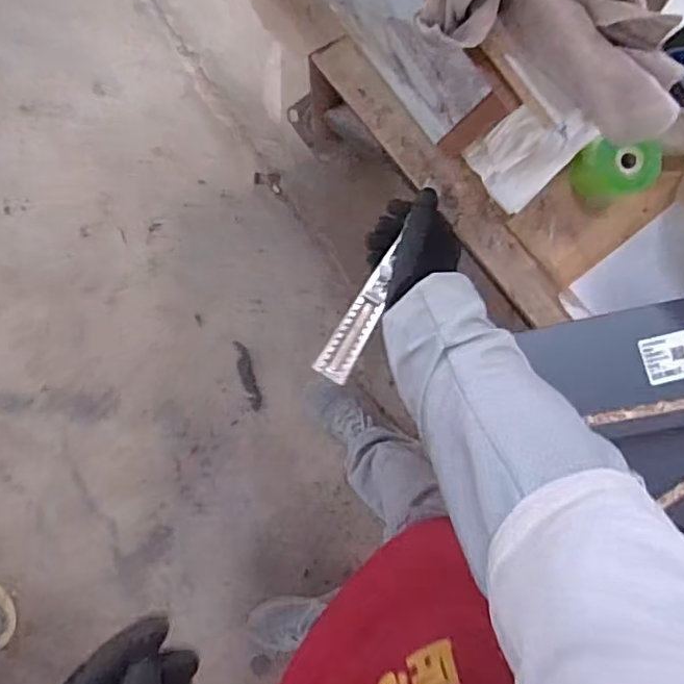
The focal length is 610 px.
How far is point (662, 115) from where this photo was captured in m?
0.354

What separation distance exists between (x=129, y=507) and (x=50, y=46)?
905 mm

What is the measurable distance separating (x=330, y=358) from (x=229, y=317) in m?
0.651

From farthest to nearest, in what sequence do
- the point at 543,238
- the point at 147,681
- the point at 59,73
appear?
1. the point at 59,73
2. the point at 543,238
3. the point at 147,681

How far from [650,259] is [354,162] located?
24.11 inches

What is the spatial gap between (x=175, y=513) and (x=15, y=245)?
2.038 feet

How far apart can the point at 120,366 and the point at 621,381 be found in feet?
3.036

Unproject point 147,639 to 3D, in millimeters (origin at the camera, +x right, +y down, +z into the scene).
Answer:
(-104, 157, 328)

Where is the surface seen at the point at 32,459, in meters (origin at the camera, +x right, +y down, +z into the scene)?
(-0.621, 0.233, 1.209)

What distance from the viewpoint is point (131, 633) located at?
1.076 ft

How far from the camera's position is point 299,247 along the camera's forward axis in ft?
3.817

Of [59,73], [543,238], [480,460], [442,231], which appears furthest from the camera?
[59,73]

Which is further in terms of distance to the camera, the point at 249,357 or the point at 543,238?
the point at 249,357

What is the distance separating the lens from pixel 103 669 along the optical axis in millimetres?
314

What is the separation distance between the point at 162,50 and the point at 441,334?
0.957 m

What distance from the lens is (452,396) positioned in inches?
15.74

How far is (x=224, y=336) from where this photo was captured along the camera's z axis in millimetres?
1180

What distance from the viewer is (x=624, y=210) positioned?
61.1cm

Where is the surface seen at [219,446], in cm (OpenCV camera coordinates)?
(-24.6, 20.3, 121.5)

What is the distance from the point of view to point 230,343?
1.181 metres

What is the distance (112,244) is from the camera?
1.152 meters

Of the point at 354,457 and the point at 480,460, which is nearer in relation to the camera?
the point at 480,460

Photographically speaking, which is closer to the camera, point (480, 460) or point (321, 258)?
point (480, 460)
